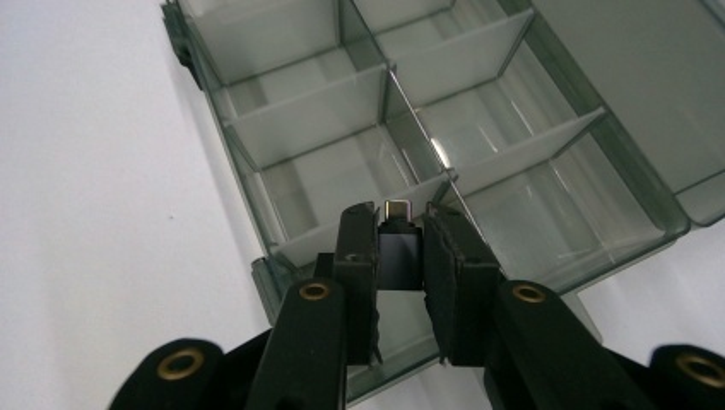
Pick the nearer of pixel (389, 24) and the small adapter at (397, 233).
The small adapter at (397, 233)
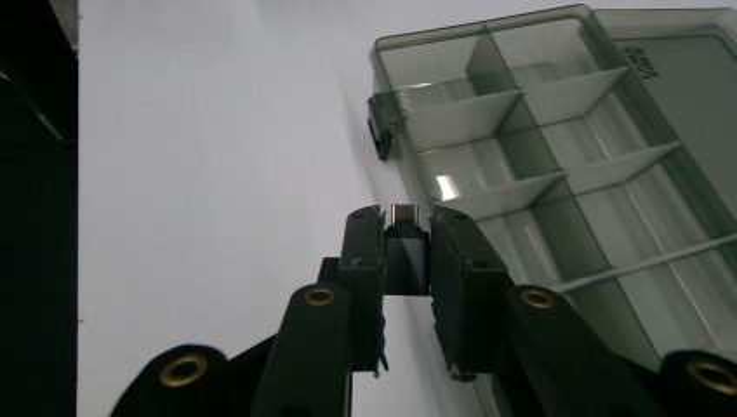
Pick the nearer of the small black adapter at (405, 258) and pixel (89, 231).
The small black adapter at (405, 258)
